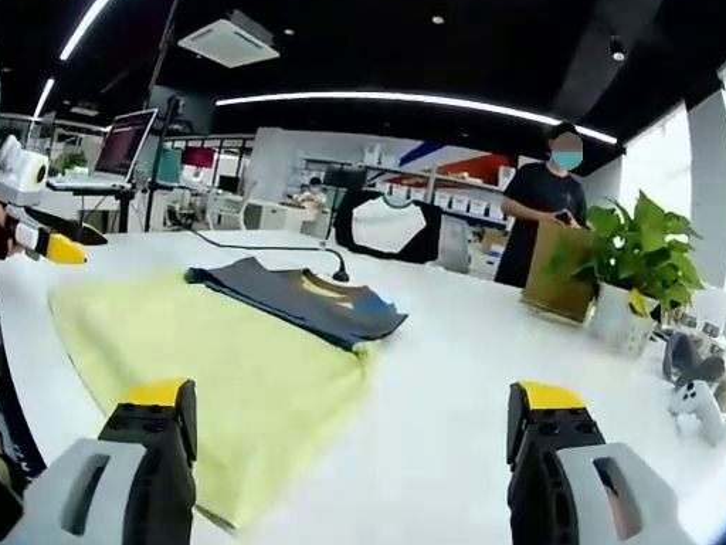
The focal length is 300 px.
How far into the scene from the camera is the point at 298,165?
585.1cm

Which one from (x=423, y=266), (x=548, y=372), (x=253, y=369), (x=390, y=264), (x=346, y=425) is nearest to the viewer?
(x=346, y=425)

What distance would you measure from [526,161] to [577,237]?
4833 mm

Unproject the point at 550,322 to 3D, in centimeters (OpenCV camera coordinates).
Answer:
(45.2, 12.9, 61.4)

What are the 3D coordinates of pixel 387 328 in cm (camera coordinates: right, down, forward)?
(3.2, 7.1, 37.7)

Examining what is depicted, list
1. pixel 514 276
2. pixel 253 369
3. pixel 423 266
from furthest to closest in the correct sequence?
1. pixel 514 276
2. pixel 423 266
3. pixel 253 369

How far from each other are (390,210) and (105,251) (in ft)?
3.583

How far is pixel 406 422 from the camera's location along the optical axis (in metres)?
0.223

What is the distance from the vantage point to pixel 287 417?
0.657 ft

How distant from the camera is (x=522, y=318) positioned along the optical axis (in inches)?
24.38

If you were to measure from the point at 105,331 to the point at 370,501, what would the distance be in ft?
0.899

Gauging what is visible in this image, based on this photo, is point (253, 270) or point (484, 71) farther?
point (484, 71)

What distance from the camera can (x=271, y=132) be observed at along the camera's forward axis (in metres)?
5.963

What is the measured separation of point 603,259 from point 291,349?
690 mm

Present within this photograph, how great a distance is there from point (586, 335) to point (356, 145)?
5.644 metres

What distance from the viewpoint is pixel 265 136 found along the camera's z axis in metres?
6.005

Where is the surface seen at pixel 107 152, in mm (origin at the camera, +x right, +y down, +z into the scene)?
(-902, -403, 701)

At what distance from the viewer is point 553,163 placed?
4.573 ft

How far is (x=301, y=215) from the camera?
12.619 ft

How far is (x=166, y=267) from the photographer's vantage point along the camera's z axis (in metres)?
0.452

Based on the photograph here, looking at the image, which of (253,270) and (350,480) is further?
(253,270)

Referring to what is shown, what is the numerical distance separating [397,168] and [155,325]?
5.459m

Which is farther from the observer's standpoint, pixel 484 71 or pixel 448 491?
pixel 484 71
